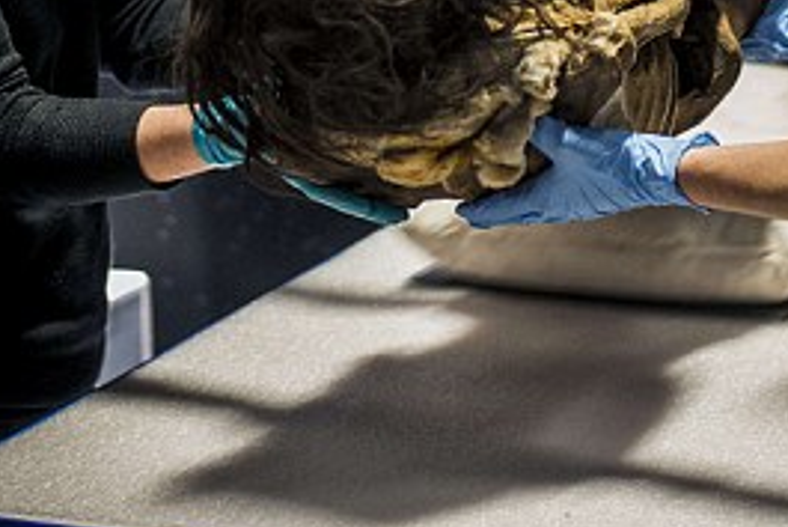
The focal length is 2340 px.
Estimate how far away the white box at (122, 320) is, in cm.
316.0
